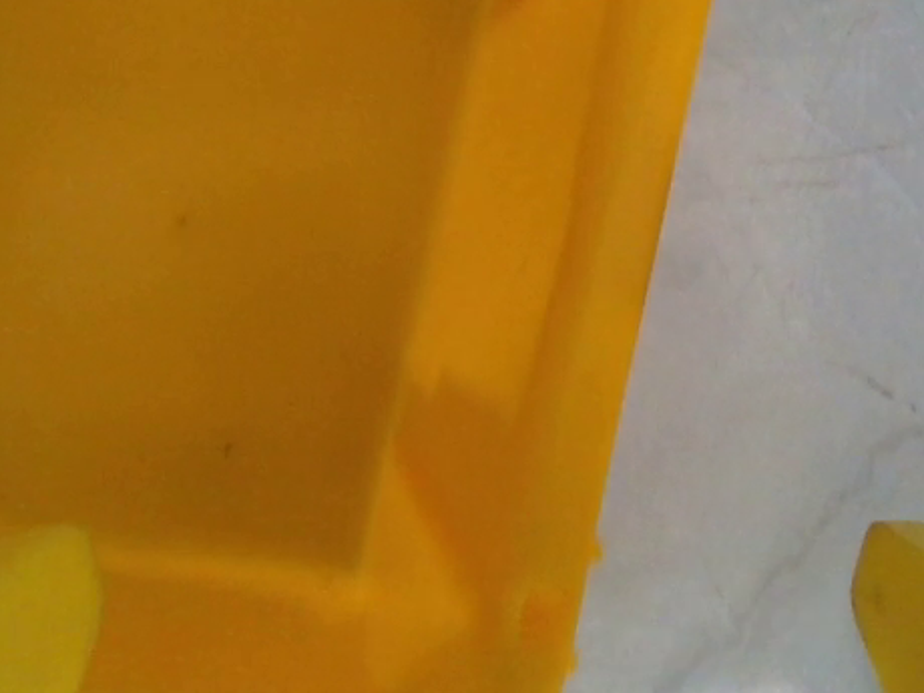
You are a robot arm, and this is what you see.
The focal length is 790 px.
Prompt: Quick one: lateral offset from the jaws to the yellow-orange bin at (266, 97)?
[A] left 4.0 cm
[B] right 4.0 cm
Response: [A] left 4.0 cm

Prompt: How far is it, along the gripper's heading, from the fingertips to the yellow-orange bin?
[A] 15.1 cm
[B] 8.3 cm
Response: [B] 8.3 cm

